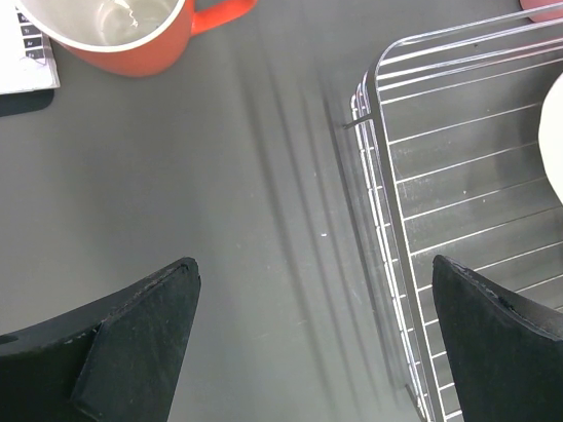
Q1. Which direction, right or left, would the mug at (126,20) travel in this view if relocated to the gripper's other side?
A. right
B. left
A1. A. right

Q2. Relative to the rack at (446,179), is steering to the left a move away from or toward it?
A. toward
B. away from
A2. B. away from

